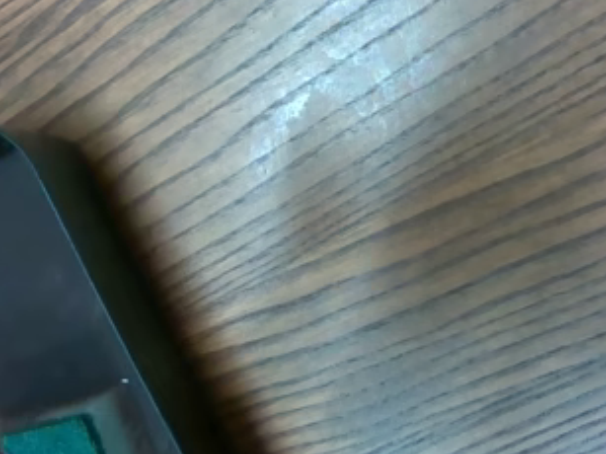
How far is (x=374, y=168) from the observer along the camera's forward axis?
0.208 meters

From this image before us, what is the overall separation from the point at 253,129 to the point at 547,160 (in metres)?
0.094

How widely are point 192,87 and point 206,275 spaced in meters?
0.065

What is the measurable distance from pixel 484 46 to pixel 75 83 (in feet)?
0.449

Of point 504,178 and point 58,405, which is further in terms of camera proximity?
point 58,405

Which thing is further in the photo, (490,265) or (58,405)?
(58,405)

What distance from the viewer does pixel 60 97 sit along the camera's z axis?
0.221 metres

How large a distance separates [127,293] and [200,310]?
0.098 ft

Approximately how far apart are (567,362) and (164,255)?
0.140 metres

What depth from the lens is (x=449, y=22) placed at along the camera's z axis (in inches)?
7.67

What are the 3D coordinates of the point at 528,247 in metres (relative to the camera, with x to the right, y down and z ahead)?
(0.072, 0.007, 0.205)

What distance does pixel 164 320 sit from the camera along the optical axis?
0.231m

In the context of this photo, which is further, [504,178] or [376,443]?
[376,443]

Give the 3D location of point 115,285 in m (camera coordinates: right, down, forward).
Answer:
(-0.059, 0.018, 0.204)

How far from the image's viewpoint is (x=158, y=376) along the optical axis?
207 mm

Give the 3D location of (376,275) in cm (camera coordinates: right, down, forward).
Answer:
(2.4, 1.6, 21.5)

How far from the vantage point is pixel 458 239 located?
208 mm

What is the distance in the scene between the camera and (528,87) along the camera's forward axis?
195 mm

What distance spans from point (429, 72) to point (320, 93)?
0.115 ft

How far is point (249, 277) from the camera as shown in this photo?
22.3 centimetres

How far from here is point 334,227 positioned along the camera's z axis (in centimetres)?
21.4
